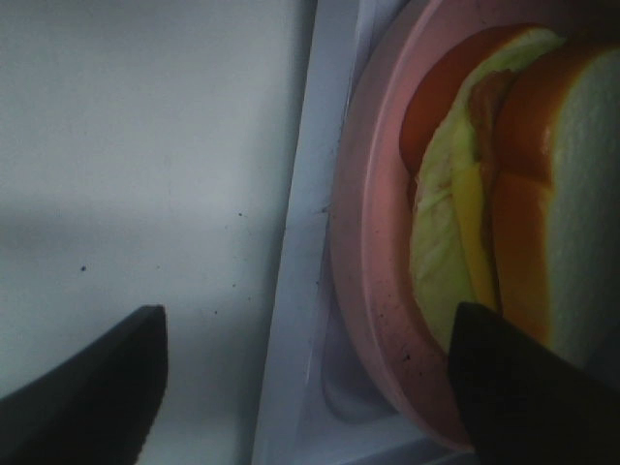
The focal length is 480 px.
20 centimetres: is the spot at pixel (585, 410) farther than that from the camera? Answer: no
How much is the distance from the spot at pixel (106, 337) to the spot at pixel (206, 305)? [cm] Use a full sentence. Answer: The distance from the spot at pixel (106, 337) to the spot at pixel (206, 305) is 11.8 centimetres.
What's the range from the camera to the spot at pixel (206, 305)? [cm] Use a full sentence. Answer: From where the picture was taken, the spot at pixel (206, 305) is about 21.5 centimetres away.
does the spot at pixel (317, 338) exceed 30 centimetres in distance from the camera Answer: no
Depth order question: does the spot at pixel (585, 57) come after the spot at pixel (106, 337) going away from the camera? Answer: yes
